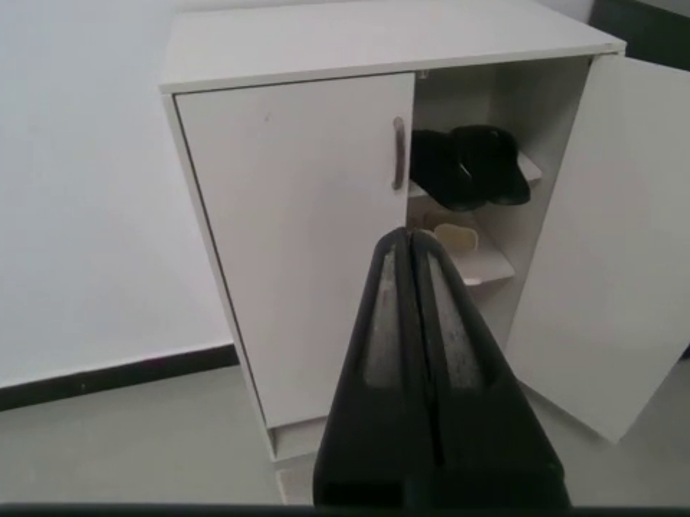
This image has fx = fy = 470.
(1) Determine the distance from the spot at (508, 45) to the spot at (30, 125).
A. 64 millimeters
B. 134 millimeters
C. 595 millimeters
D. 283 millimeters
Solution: C. 595 millimeters
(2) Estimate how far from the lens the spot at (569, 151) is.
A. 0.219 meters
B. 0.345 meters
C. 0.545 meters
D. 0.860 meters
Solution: C. 0.545 meters
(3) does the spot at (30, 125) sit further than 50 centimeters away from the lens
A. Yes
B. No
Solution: A. Yes
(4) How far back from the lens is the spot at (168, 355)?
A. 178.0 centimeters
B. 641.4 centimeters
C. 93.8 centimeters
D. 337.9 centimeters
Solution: C. 93.8 centimeters
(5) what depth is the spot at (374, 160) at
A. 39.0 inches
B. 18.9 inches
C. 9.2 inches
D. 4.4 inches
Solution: B. 18.9 inches
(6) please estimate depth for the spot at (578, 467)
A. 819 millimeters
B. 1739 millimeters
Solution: A. 819 millimeters
